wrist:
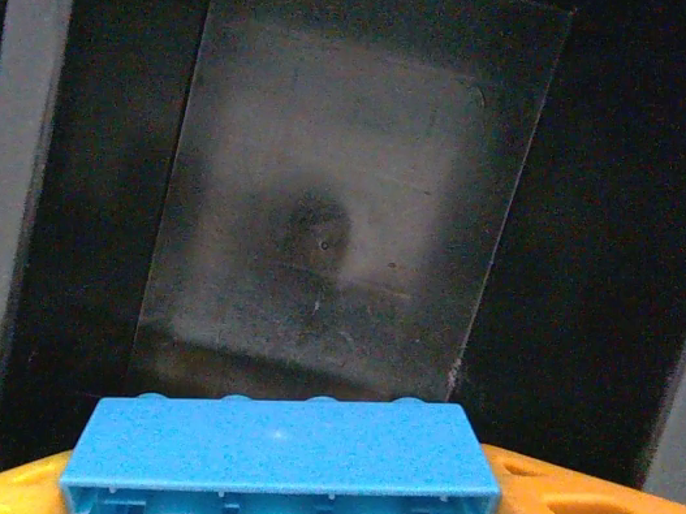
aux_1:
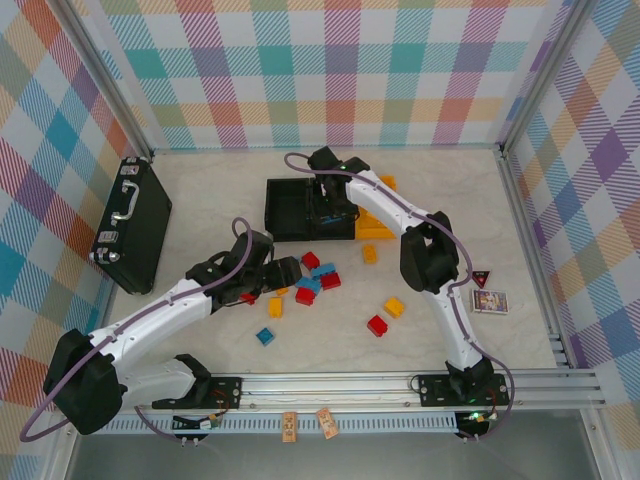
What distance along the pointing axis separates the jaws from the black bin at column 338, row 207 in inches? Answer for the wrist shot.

About 3.0 inches

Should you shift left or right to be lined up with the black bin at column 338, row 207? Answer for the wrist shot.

Right

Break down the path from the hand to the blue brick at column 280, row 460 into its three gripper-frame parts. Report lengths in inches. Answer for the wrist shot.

Right: 0.0 inches, up: 0.6 inches, back: 0.5 inches

